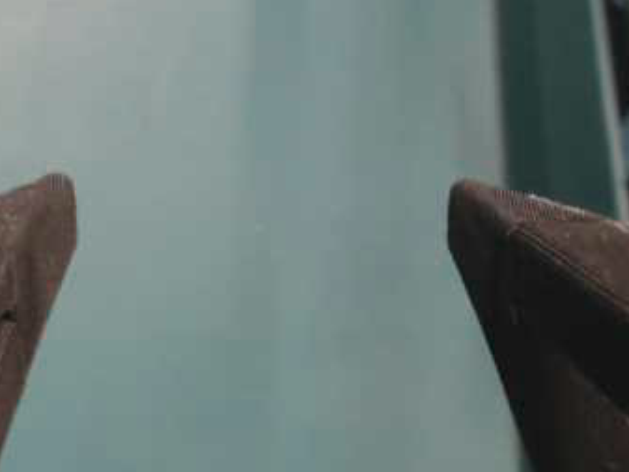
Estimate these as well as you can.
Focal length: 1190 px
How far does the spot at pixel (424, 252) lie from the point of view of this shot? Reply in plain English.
31.6cm or so.
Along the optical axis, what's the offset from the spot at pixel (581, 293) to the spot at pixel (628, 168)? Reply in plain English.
20.0cm, approximately.
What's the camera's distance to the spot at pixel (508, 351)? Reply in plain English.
About 14.5cm from the camera.
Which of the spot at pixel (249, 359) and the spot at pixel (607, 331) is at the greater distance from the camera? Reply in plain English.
Farther: the spot at pixel (249, 359)
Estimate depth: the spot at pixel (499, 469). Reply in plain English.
Maybe 28.6cm.
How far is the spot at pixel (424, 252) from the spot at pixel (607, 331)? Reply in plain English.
My estimate is 20.5cm.
